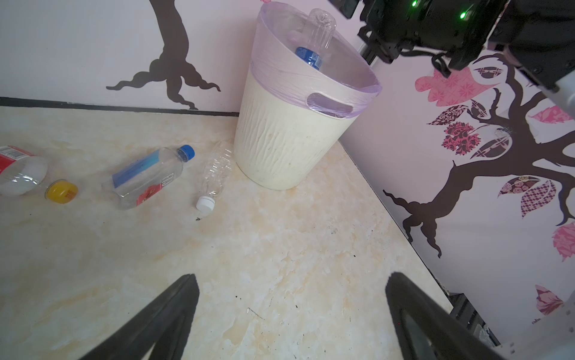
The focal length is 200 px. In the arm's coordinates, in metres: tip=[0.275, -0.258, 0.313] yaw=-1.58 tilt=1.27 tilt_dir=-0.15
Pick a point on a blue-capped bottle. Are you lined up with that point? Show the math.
Blue-capped bottle: at (145, 177)
Where the gripper would land, going straight down: (204, 351)
Gap right in the image ≈ -0.183 m
Gap up in the image ≈ 0.242 m
Image right, in the arm's axes = (cos(yaw), sin(yaw)) = (cos(-1.58), sin(-1.58)) = (-0.009, -1.000)
Image up, in the arm's axes = (-sin(yaw), cos(yaw)) = (1.000, -0.009)
Move = gap right × image right + gap up × image up = -0.183 × (-0.009, -1.000) + 0.242 × (1.000, -0.009) = (0.244, 0.181) m
New position = tip + move = (0.275, -0.258) + (0.244, 0.181) = (0.519, -0.077) m
Length of the move = √(0.244² + 0.181²) = 0.304 m
Lined up (within 0.02 m)? 0.304 ≥ 0.02, so no
